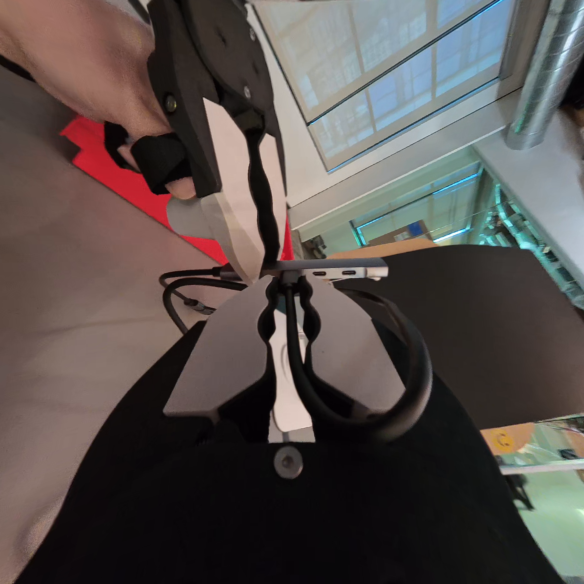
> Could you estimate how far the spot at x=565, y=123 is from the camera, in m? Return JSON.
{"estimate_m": 2.50}
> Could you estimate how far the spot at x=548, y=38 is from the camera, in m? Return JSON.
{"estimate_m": 1.88}
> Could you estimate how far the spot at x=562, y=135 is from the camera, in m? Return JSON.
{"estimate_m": 2.48}
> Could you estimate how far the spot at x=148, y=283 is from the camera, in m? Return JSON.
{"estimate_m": 0.27}
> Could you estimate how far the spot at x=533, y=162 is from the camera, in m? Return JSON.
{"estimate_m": 2.52}
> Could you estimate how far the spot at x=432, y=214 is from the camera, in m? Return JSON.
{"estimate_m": 4.52}
